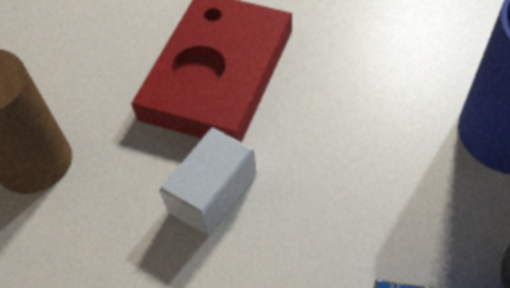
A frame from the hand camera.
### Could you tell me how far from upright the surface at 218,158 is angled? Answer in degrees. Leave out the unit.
90

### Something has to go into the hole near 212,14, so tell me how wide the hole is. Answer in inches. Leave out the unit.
0.5

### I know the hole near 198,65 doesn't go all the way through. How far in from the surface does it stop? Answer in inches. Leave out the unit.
0.3

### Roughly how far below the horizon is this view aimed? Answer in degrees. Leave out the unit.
55

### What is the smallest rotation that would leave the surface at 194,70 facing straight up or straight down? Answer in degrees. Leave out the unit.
0

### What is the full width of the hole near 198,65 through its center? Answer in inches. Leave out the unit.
1.4

